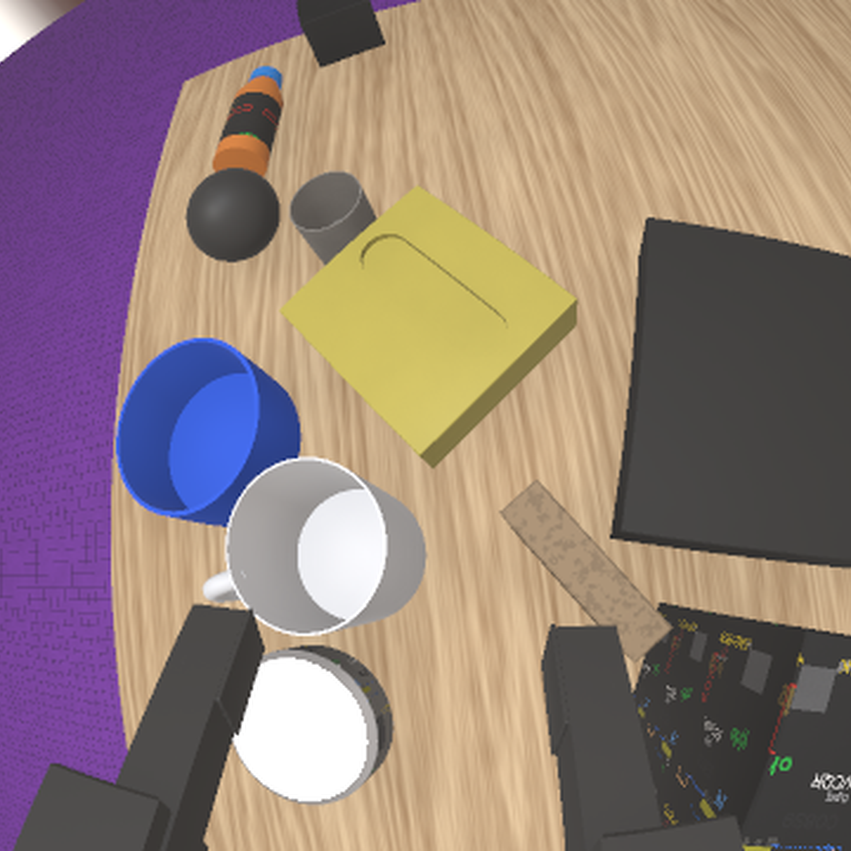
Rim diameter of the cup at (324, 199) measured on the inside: 4.6 cm
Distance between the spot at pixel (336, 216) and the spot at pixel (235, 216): 7.3 cm
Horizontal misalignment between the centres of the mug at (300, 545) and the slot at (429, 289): 14.6 cm
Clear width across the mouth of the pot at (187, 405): 9.7 cm
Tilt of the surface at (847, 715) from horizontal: 0°
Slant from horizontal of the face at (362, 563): 0°
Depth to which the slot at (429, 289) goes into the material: 0.4 cm
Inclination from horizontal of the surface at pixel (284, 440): 89°
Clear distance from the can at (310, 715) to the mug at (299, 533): 1.5 cm
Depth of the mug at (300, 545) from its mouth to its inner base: 7.0 cm
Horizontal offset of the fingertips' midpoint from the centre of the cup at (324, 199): 24.7 cm
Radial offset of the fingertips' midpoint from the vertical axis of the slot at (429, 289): 16.8 cm
